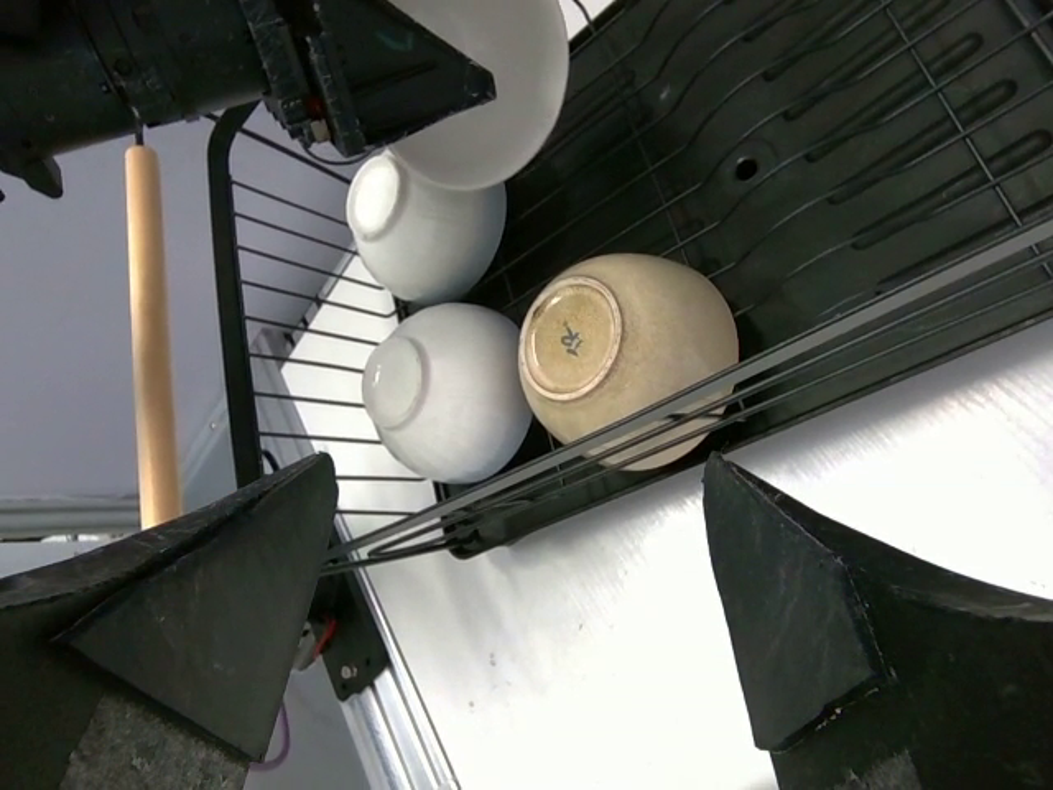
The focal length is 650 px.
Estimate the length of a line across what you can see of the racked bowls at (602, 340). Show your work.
True size ≈ 10.5 cm
Opposite edges: (522, 381), (711, 286)
Apparent size = sqrt((711 - 522)^2 + (381 - 286)^2) = 212 px
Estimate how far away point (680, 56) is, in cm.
40.2
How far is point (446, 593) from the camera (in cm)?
50.6
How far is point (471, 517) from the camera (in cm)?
44.3
